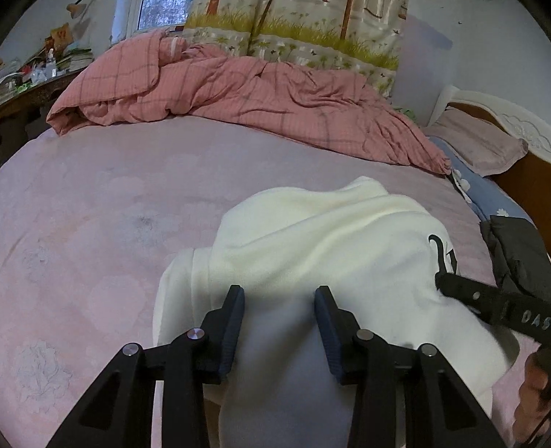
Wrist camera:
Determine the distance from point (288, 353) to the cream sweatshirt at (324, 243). Straight line: 0.071m.
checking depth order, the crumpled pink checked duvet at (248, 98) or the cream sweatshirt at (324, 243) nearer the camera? It looks like the cream sweatshirt is nearer.
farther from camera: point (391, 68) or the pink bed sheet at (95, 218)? Point (391, 68) is farther.
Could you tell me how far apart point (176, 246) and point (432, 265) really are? I get 0.241m.
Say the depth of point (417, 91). The depth is 1.042m.
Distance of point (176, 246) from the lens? Approximately 0.224m.
